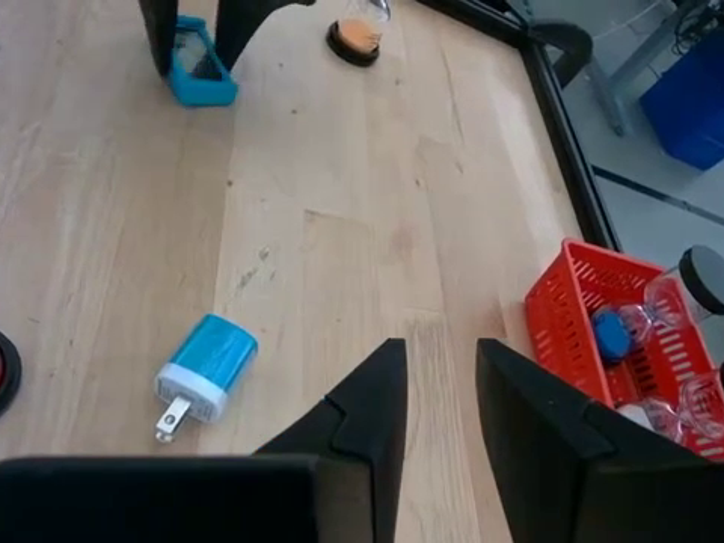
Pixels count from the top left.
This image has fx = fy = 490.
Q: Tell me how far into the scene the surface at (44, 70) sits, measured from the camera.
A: 27.7 cm
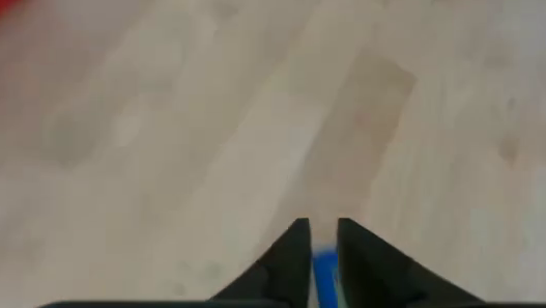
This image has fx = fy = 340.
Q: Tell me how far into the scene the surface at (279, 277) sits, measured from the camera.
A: 6.5 cm
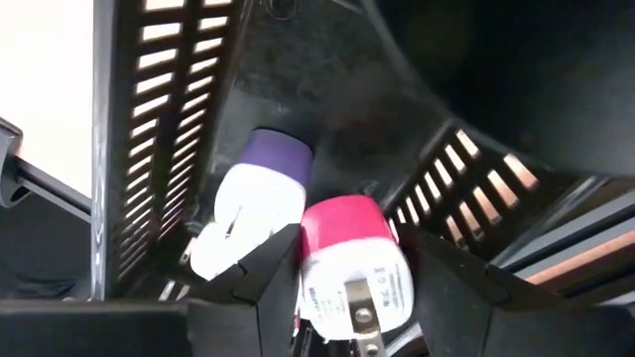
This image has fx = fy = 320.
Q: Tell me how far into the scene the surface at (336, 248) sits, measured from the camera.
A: 8.5 cm
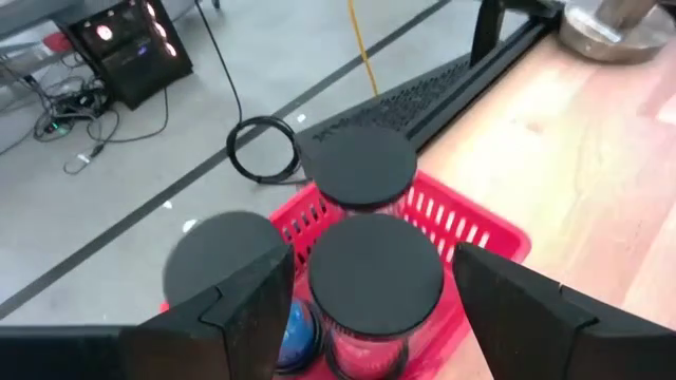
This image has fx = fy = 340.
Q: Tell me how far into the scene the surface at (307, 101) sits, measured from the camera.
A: 170.0 cm
